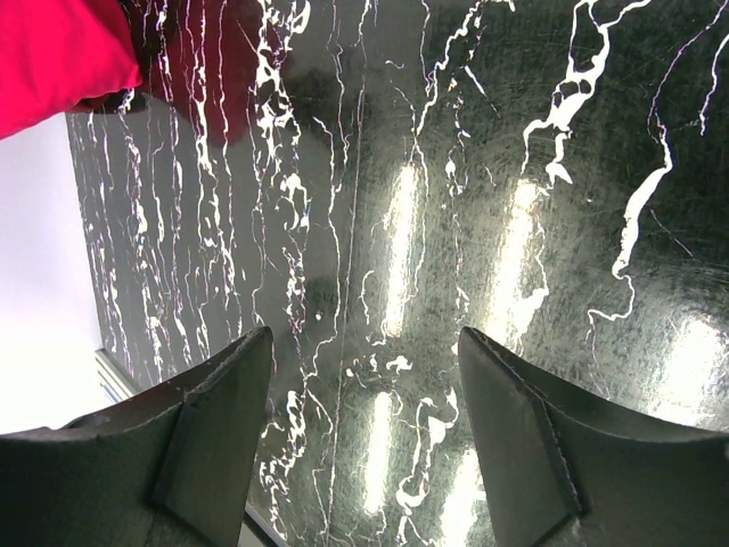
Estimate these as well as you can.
* **distance from camera to the counter at x=455, y=172:** 9.4 in.
* **distance from camera to pixel x=168, y=210:** 19.1 in.
* **distance from camera to pixel x=384, y=46:** 9.8 in.
* **distance from camera to pixel x=75, y=345:** 31.5 in.
* **distance from camera to pixel x=616, y=382:** 8.1 in.
